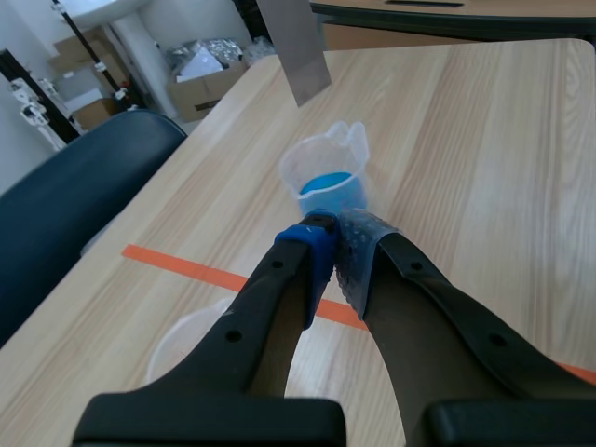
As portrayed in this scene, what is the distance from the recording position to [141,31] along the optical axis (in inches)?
81.36

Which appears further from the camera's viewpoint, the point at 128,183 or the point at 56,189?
the point at 128,183

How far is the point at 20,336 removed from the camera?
17.89 inches

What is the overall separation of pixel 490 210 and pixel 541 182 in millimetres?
70

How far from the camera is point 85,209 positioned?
0.613m

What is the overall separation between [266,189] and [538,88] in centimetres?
40.6

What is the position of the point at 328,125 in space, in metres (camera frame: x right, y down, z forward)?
(0.043, -0.165, 0.576)

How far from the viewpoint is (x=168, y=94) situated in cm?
226.3

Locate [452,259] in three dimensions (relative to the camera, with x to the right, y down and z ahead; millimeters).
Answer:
(153, 30, 371)

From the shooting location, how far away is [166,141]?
660 mm

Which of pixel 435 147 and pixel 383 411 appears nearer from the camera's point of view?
pixel 383 411

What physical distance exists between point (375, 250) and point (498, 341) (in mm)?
41

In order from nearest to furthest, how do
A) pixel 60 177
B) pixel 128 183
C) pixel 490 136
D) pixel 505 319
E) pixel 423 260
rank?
pixel 423 260
pixel 505 319
pixel 490 136
pixel 60 177
pixel 128 183

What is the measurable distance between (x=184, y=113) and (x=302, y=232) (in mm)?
2364

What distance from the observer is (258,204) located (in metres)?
0.499

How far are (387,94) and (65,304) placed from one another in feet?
1.834

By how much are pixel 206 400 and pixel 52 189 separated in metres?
0.669

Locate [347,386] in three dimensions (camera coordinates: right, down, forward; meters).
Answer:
(0.041, 0.136, 0.318)

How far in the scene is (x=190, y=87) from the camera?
6.999ft

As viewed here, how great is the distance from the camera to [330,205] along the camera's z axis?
381mm

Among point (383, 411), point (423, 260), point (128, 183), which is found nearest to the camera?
point (423, 260)

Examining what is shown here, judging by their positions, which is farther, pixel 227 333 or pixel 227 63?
pixel 227 63

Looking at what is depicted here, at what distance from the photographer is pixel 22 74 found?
1.482 meters
